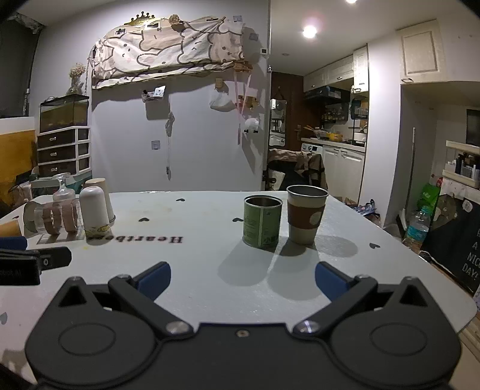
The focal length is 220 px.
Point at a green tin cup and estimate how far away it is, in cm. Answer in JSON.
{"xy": [262, 210], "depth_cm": 38.8}
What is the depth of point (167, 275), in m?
0.123
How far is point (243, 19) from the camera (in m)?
1.021
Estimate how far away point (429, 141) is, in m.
1.378
